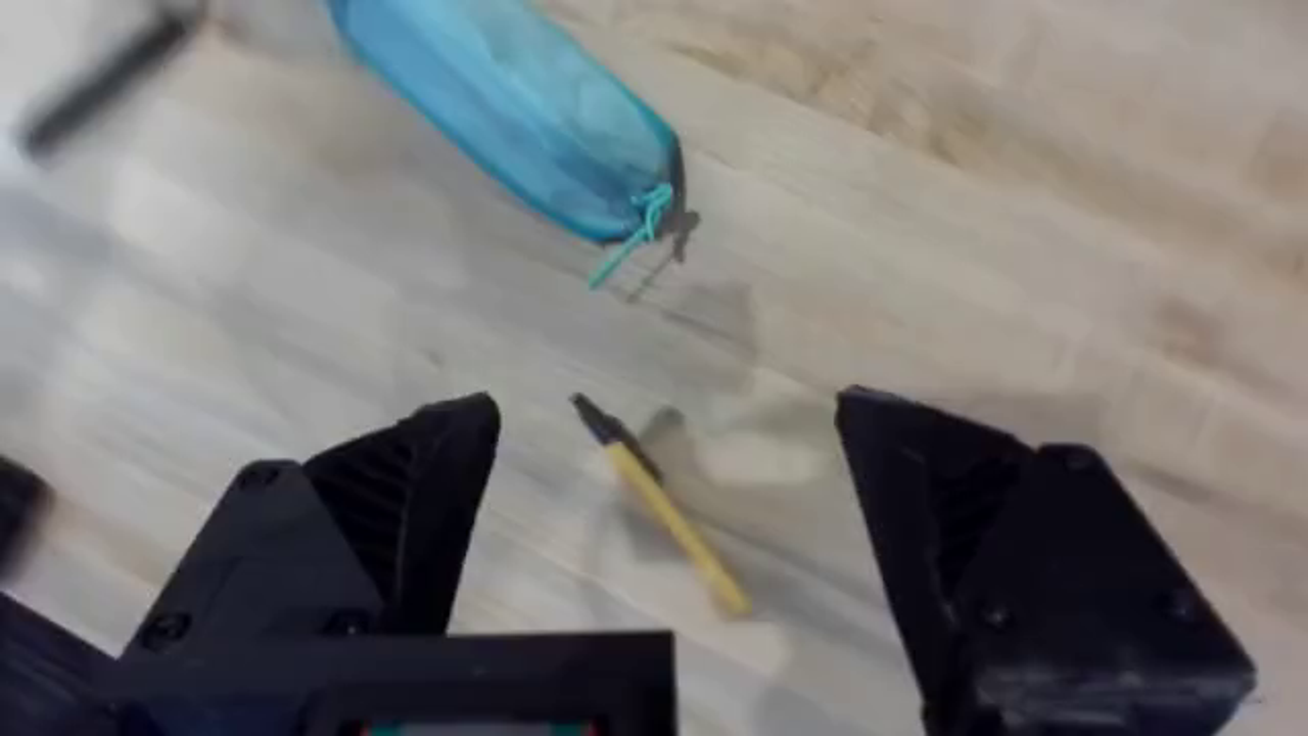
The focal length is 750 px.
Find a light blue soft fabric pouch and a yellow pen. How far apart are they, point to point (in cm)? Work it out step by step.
Light blue soft fabric pouch: at (479, 60), depth ≈ 34.5 cm
Yellow pen: at (634, 467), depth ≈ 39.5 cm
Offset in the image plane ≈ 20.7 cm
Depth offset = 39.5 − 34.5 = 5.0 cm
Straight-line distance = √(offset in the image plane² + depth offset²) = √(20.7² + 5.0²) = 21.3 cm
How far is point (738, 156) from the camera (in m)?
0.405
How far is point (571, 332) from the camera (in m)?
0.411
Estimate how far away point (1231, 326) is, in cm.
37.1
